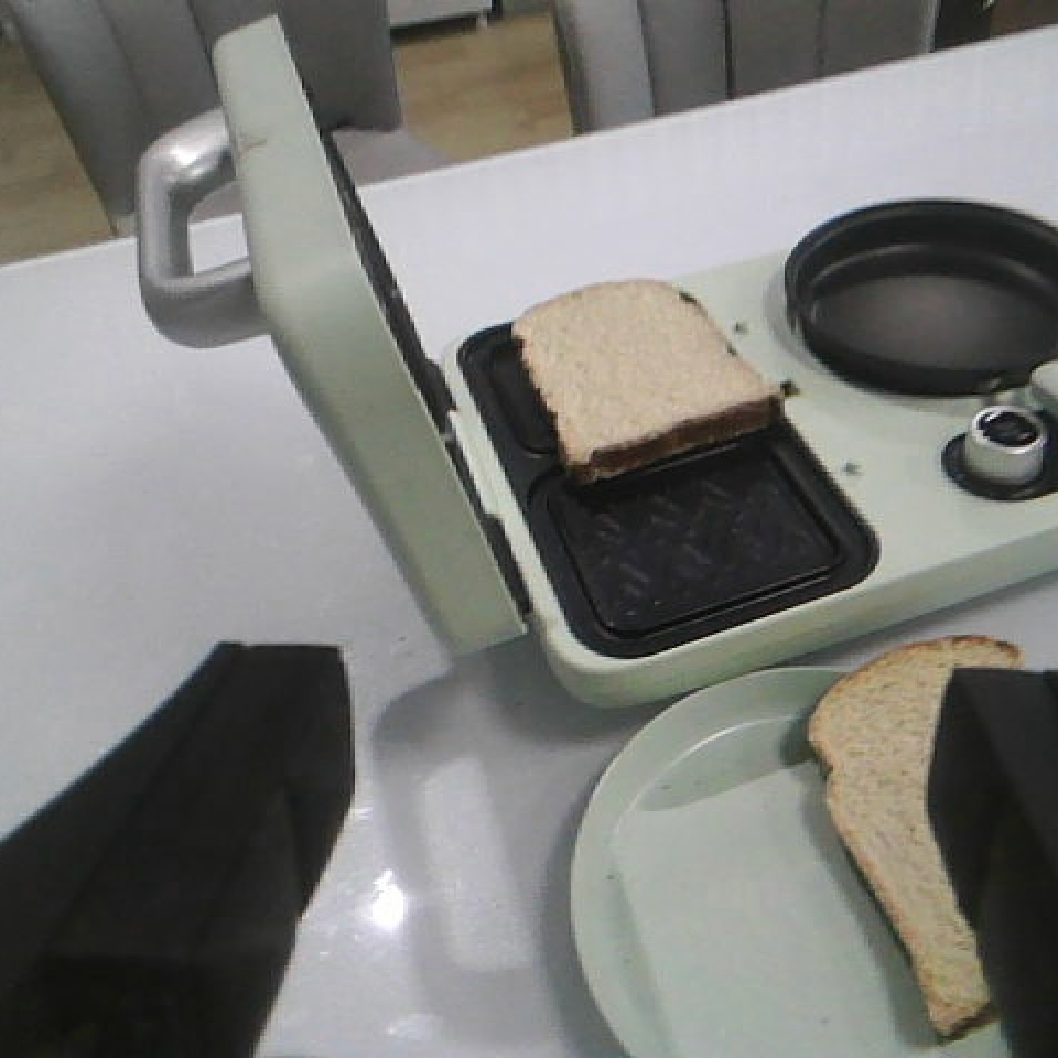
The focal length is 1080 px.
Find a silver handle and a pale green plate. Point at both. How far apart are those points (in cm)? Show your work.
Silver handle: pixel (208, 307), depth ≈ 32.6 cm
Pale green plate: pixel (732, 935), depth ≈ 39.0 cm
Gap in the image plane ≈ 27.0 cm
Depth gap = 39.0 − 32.6 = 6.4 cm
Total distance = √(gap in the image plane² + depth gap²) = √(27.0² + 6.4²) = 27.7 cm
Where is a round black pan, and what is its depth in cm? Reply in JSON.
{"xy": [933, 296], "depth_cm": 59.9}
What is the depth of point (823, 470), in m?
0.488
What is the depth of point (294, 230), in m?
0.312
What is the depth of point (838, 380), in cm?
53.9
